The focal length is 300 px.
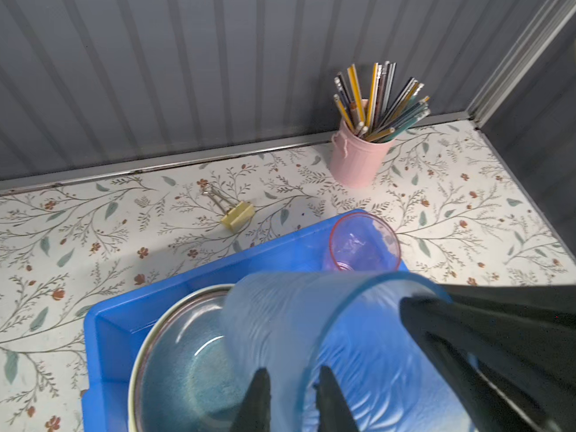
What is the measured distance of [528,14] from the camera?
1.769 ft

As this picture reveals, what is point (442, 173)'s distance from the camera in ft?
1.946

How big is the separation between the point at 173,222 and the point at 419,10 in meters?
0.507

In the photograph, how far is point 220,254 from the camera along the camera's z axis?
471 mm

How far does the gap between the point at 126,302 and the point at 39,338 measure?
171 mm

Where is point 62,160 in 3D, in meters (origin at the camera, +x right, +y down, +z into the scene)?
(-0.391, -0.090, 0.522)

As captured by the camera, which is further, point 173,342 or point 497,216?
point 497,216

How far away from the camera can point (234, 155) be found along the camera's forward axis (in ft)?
1.887

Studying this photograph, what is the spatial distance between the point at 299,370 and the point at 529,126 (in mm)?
770

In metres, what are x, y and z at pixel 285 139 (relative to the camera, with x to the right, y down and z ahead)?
(-0.004, -0.148, 0.614)

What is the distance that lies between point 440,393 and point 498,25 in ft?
2.150

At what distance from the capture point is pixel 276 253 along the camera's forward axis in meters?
0.394

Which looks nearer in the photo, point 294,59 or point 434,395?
point 434,395

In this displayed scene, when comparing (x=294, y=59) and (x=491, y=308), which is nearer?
(x=491, y=308)

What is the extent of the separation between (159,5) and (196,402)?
0.430m

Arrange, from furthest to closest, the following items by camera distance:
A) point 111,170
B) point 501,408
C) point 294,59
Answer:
point 111,170 > point 294,59 > point 501,408

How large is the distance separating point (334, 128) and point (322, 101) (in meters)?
0.088

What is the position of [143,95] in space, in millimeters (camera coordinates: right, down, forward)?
(-225, -175, 465)

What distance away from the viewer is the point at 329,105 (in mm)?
589

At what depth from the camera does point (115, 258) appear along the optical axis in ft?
1.483

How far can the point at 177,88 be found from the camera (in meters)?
0.470

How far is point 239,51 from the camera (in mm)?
450

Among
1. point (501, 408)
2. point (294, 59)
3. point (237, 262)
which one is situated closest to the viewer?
point (501, 408)
